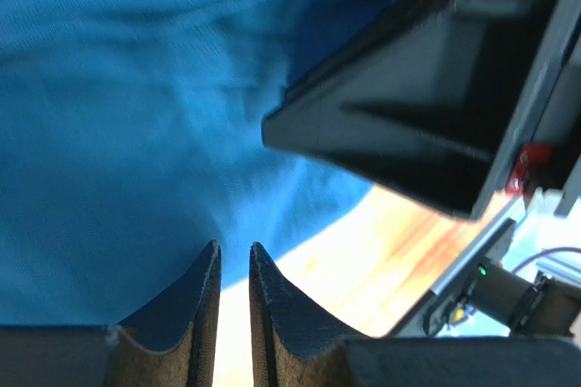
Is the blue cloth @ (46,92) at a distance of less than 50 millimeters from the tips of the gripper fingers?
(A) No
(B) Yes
A
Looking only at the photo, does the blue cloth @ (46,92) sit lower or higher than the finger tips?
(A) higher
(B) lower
A
